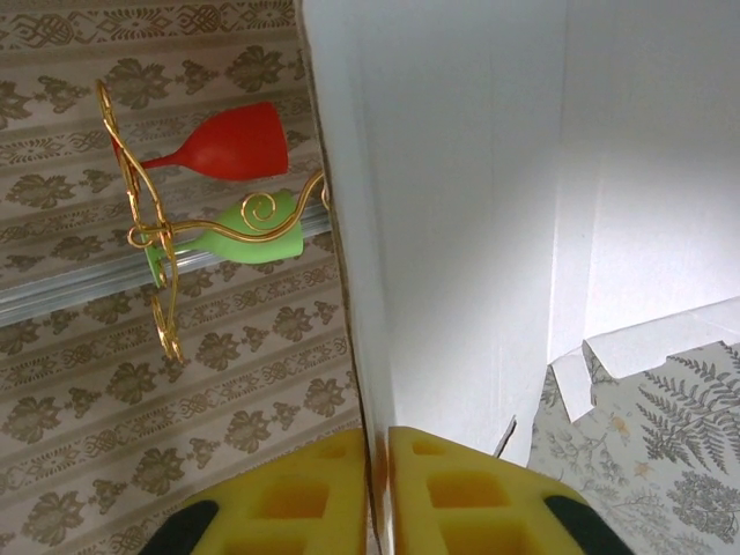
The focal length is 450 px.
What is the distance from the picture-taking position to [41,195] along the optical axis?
0.557 m

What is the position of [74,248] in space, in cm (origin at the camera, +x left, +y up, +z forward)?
(44.9, 4.4, 67.1)

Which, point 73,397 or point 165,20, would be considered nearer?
point 165,20

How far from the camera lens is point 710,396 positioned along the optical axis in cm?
33.8

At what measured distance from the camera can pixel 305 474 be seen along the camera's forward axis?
72mm

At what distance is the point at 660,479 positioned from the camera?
402mm

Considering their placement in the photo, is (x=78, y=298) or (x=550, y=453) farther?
(x=78, y=298)

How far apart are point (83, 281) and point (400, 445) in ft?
2.621

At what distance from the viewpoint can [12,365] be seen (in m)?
0.669

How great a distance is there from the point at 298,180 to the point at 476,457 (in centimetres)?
75.0

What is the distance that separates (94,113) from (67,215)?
0.601ft

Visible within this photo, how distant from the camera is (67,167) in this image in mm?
537

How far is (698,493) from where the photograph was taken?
0.373m

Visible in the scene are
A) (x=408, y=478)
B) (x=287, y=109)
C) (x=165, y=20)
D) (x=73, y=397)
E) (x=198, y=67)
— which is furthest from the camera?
(x=73, y=397)

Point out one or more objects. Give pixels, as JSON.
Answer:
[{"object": "box", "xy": [463, 208]}]

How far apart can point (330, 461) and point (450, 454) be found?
20 millimetres

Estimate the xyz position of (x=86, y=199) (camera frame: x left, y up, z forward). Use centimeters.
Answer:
(38.3, 10.3, 59.5)

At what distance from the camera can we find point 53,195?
567mm
